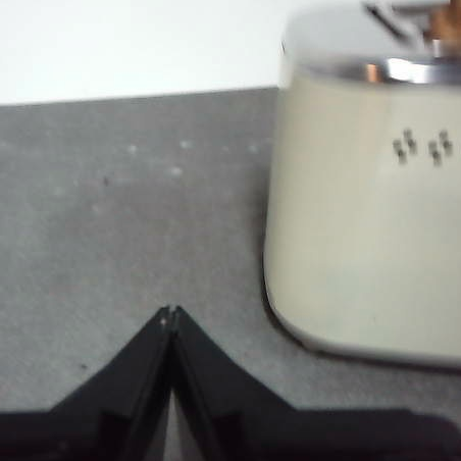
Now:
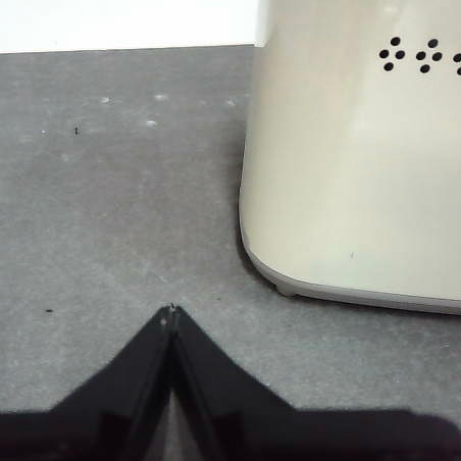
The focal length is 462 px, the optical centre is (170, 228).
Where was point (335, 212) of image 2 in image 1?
[356, 279]
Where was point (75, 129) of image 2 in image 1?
[105, 179]
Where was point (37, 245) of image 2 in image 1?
[71, 299]
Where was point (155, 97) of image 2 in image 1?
[180, 144]
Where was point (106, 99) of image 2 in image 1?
[133, 148]
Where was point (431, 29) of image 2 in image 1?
[440, 119]
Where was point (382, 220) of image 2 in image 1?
[403, 287]
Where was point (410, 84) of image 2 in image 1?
[422, 167]
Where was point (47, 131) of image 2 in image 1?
[78, 182]
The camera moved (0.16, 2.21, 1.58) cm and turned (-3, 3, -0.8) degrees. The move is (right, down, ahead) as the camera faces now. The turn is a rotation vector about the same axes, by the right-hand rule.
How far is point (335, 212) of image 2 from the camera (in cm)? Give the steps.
In image 1: (356, 279)
Lens distortion: small
Corrected for the turn = (356, 279) rotated by (3, -3, 0.8) degrees = (327, 256)
Parallax in y = 256 − 212 = 44 px
Pixels from centre = 256 − 228 = 28 px
Depth = (focal length × move down − pixels from centre × move ahead) / parallax = (462 × 2.21 − 28 × 1.58) / 44 = (1021.02 − 44.24) / 44 = 976.78 / 44 = 22.2 cm
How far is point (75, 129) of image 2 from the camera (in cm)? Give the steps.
In image 1: (105, 179)
Lens distortion: small
Corrected for the turn = (105, 179) rotated by (3, -3, 0.8) degrees = (80, 153)
Parallax in y = 153 − 129 = 24 px
Pixels from centre = 153 − 228 = -75 px
Depth = (focal length × move down − pixels from centre × move ahead) / parallax = (462 × 2.21 − (-75) × 1.58) / 24 = (1021.02 − (-118.5)) / 24 = 1139.52 / 24 = 47.5 cm
